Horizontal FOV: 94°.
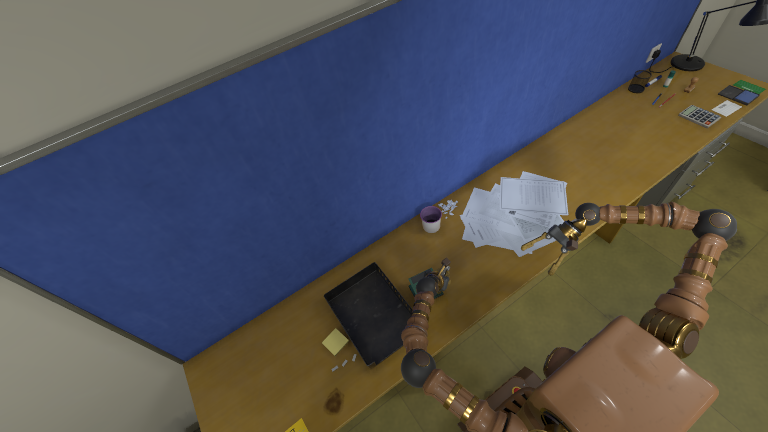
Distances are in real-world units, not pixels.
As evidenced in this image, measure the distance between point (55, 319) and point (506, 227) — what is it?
5.336 ft

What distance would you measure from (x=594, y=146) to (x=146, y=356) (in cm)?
221.8

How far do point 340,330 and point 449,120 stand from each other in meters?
0.942

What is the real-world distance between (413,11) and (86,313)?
128.5 cm

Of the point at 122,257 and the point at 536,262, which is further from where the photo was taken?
the point at 536,262

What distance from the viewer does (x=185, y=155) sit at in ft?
3.004

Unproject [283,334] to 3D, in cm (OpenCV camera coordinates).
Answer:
(-40.6, 47.9, 144.3)

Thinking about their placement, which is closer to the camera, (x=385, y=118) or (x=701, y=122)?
(x=385, y=118)

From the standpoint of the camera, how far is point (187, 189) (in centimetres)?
97.7

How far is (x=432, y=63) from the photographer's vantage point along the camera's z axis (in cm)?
119.0

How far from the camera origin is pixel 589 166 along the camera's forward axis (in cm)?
176.6

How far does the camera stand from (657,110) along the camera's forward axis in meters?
1.943

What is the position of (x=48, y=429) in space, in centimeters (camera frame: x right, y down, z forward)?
(-120.2, 76.5, 128.0)

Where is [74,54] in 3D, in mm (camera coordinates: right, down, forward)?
(-606, -316, 700)

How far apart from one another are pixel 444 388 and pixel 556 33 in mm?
1423

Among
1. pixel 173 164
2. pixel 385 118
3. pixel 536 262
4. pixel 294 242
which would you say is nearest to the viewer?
pixel 173 164

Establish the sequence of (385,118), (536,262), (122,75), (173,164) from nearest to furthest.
(122,75) < (173,164) < (385,118) < (536,262)

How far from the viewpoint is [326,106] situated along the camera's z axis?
1062 mm

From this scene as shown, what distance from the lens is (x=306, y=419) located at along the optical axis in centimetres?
124.2

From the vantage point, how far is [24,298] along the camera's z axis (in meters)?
0.941

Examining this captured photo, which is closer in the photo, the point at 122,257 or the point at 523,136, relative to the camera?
the point at 122,257

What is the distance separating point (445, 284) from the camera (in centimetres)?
125.7

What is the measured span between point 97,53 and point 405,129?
2.903 feet
